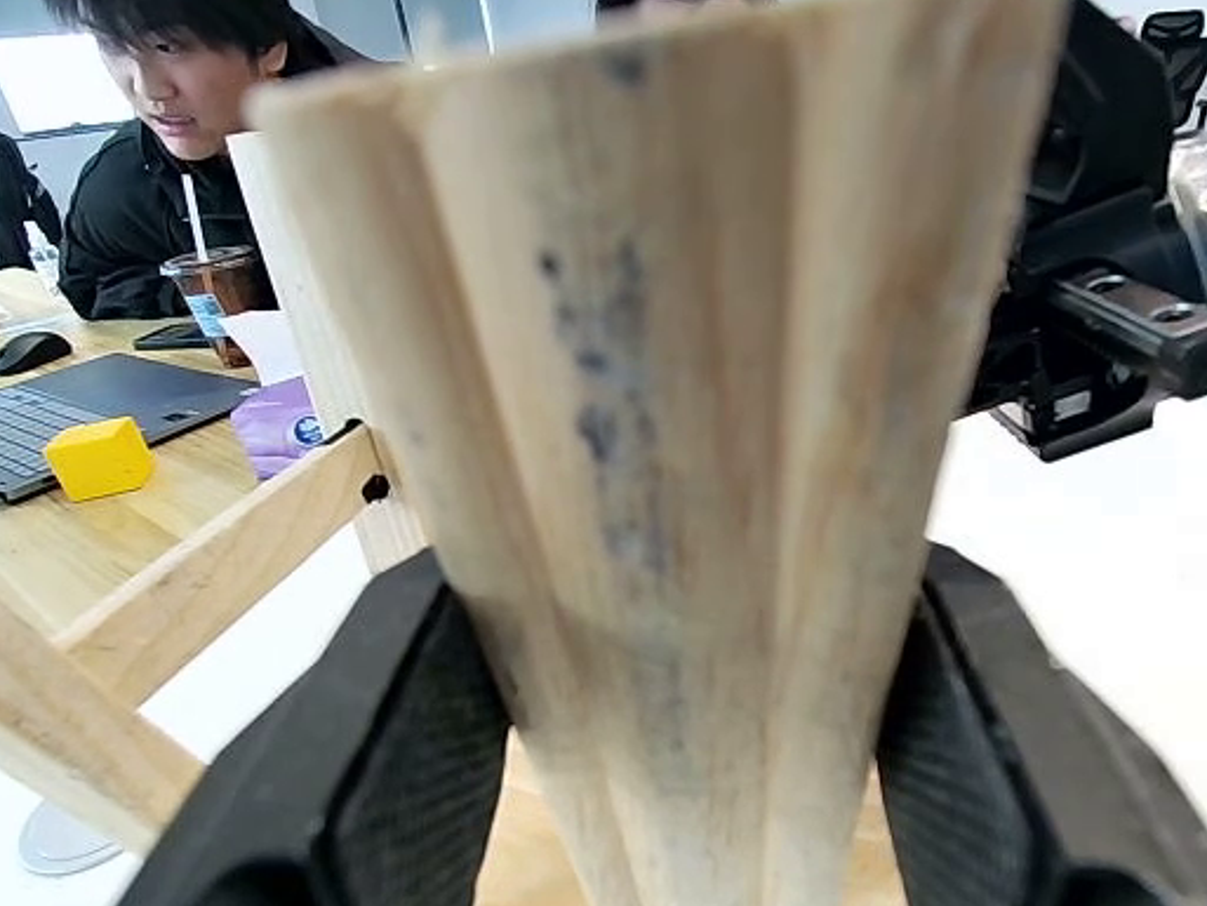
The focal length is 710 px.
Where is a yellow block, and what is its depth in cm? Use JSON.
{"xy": [102, 457], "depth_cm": 47.5}
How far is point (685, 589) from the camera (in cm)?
6.4
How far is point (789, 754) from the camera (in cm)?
7.6
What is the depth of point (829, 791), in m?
0.081
